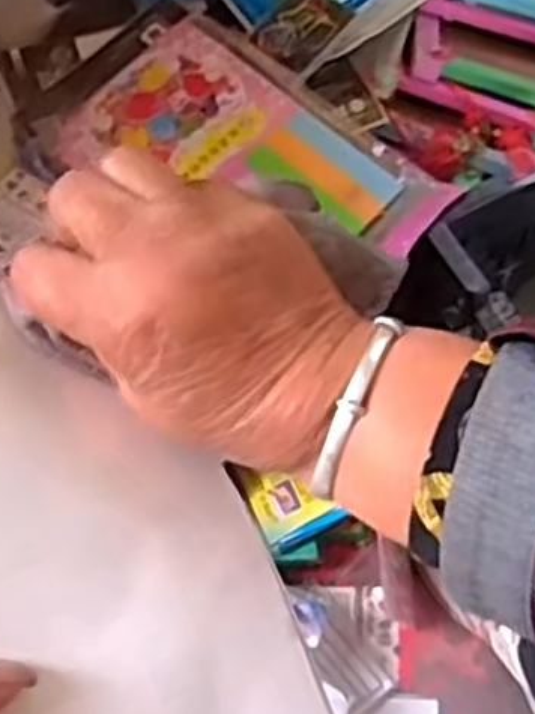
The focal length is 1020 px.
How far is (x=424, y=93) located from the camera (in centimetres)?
79.3

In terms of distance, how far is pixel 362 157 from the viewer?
2.400ft

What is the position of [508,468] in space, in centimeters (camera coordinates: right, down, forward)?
(6.9, 3.2, 29.1)

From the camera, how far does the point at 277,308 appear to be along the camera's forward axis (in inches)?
12.42

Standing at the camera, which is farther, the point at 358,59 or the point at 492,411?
the point at 358,59

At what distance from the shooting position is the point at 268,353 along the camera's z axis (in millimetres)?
314

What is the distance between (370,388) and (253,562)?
0.076 meters

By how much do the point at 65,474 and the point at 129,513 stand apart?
2.4 cm

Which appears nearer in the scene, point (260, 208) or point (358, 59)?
point (260, 208)

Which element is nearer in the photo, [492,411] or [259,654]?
[492,411]

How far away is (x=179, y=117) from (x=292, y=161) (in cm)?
9.6

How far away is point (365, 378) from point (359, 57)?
534 millimetres

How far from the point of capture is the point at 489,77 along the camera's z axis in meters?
0.808

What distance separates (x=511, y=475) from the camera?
0.953ft

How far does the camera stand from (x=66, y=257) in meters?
0.317

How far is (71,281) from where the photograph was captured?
0.314 m

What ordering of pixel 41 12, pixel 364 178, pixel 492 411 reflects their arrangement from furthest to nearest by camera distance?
pixel 41 12 > pixel 364 178 > pixel 492 411

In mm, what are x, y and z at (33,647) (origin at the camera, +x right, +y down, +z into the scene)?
(-70, 87, 302)

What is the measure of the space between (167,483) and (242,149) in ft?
1.459

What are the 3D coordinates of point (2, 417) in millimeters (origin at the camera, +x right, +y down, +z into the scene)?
(-83, 19, 320)

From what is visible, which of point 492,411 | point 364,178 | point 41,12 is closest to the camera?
point 492,411

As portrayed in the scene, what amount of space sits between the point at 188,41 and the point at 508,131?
0.258 meters

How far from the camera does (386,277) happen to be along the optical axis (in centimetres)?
39.5
